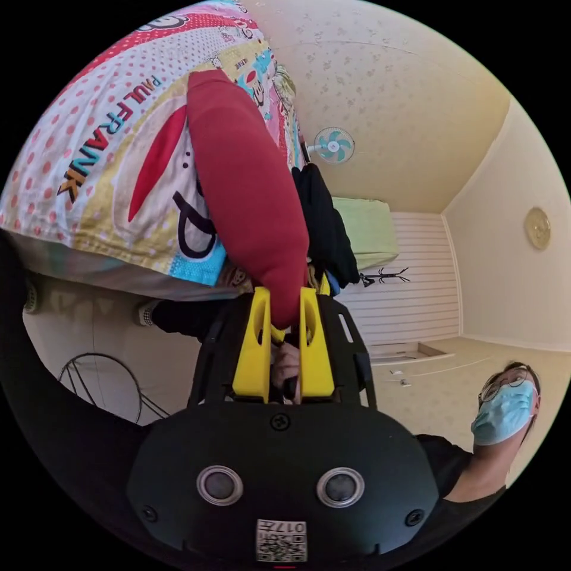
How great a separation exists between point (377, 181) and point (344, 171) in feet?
1.869

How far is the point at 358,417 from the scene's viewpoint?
46 mm

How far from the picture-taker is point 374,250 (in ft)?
7.513

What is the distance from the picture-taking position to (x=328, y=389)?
0.205 ft

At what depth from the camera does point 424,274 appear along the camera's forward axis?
2431 millimetres

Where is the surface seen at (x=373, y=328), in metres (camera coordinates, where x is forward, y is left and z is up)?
(2.614, -1.460, -0.623)

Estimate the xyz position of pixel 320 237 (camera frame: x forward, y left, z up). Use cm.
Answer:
(54.9, -10.9, 18.3)

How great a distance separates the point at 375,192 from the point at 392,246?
0.910 m

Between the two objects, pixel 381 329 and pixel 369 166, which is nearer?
pixel 369 166

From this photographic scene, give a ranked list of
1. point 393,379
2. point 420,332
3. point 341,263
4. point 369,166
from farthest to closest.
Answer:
point 420,332 > point 369,166 > point 393,379 > point 341,263

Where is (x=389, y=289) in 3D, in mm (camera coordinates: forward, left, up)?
(2564, -1733, 35)

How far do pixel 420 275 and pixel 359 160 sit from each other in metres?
2.161

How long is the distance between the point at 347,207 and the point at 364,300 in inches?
59.97

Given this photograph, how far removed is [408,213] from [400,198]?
1.698ft

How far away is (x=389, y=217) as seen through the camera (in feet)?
7.637

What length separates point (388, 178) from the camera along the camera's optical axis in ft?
6.067

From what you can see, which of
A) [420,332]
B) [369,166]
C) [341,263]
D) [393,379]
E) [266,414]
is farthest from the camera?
[420,332]

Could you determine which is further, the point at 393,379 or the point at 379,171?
the point at 379,171

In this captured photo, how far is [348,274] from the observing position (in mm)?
758

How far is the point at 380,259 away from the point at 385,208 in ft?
3.040

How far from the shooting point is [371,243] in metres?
2.296

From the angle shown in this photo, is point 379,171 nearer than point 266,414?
No

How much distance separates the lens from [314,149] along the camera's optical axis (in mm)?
1346
